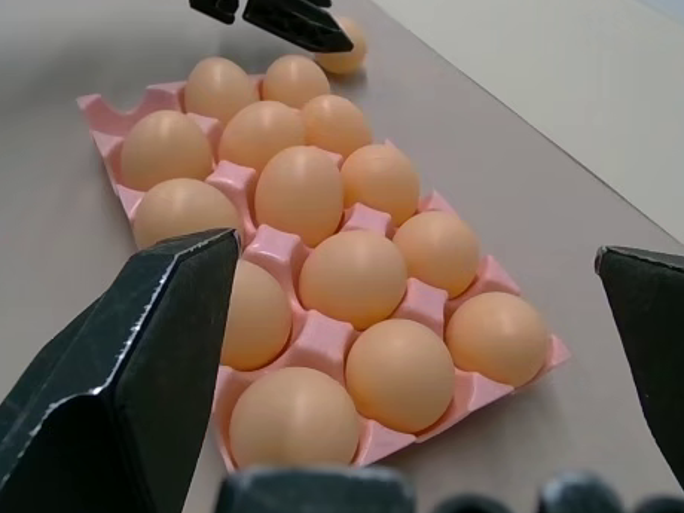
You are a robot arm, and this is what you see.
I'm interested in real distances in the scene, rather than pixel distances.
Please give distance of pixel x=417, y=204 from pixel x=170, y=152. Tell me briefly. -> The distance from pixel x=417, y=204 to pixel x=170, y=152 is 0.116m.
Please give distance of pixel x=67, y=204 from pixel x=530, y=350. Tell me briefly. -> The distance from pixel x=67, y=204 to pixel x=530, y=350 is 0.227m.
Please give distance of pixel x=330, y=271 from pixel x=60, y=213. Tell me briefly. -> The distance from pixel x=330, y=271 to pixel x=60, y=213 is 0.146m.
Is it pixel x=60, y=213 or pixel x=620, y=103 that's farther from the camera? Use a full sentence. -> Of pixel x=60, y=213 and pixel x=620, y=103, the one sitting further away is pixel x=620, y=103.
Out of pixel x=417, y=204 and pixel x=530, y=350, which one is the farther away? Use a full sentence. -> Checking pixel x=417, y=204 against pixel x=530, y=350, the farther from the camera turns out to be pixel x=417, y=204.
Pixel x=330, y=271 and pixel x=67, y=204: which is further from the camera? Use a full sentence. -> Of pixel x=330, y=271 and pixel x=67, y=204, the one farther from the camera is pixel x=67, y=204.
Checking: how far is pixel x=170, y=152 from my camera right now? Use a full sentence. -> Seen from the camera, pixel x=170, y=152 lies at a depth of 0.262m.
